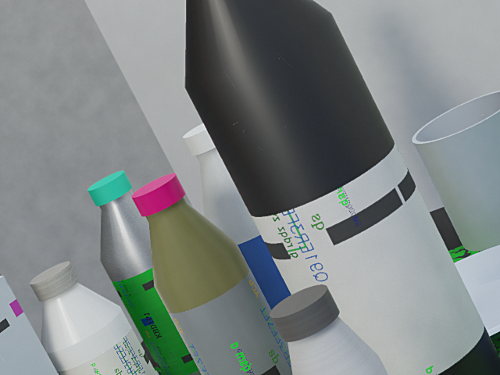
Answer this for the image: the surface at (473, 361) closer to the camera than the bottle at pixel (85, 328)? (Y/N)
Y

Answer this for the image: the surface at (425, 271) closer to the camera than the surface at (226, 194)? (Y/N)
Y

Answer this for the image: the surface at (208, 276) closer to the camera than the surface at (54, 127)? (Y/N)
Y

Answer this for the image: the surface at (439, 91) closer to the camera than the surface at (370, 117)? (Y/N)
N

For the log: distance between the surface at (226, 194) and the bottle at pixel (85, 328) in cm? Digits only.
12.7

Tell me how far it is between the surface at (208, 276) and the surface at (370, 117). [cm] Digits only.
15.5

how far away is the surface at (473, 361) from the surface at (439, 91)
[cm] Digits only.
58.1

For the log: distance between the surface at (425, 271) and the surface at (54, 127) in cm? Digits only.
347.9

